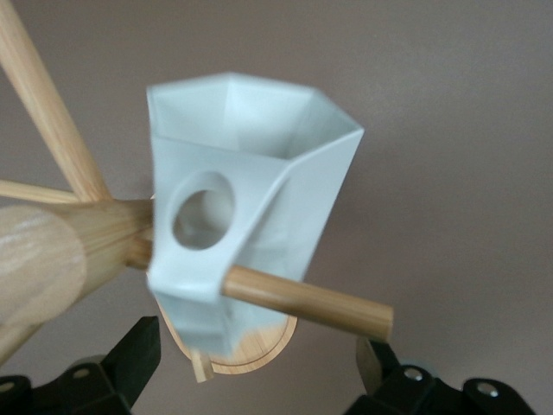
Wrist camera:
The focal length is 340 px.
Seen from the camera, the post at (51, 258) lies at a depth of 7 centimeters.
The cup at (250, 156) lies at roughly 12 centimeters from the camera.
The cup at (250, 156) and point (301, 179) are 2 centimeters apart.
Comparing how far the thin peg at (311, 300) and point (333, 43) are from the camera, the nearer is the thin peg at (311, 300).
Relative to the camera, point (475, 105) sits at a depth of 40 centimeters.
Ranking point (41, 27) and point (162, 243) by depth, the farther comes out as point (41, 27).
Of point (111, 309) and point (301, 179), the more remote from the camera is point (111, 309).
